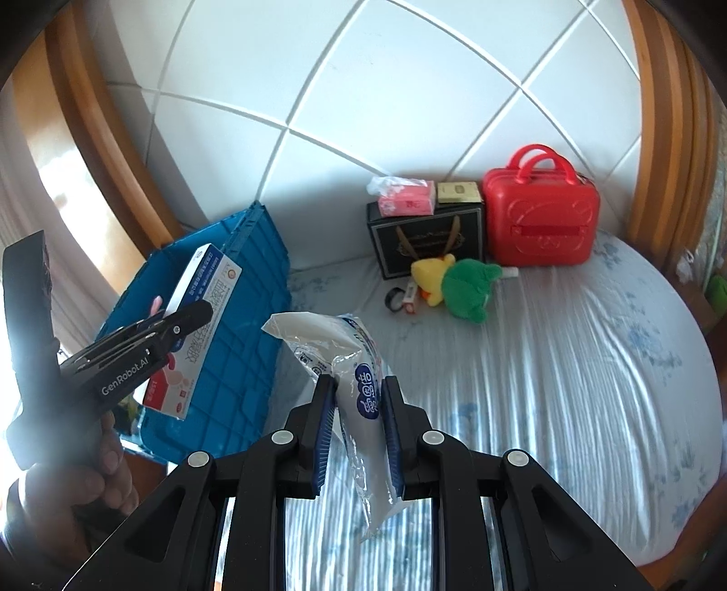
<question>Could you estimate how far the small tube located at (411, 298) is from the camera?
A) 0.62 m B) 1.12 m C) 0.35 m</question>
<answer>A</answer>
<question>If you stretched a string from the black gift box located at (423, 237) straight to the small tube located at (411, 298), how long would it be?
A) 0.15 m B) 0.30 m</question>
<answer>A</answer>
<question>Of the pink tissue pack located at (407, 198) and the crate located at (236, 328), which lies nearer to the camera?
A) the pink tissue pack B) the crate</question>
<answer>B</answer>
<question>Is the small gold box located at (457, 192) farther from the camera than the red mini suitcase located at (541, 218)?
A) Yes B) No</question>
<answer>A</answer>
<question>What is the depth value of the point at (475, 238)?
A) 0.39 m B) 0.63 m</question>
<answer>B</answer>
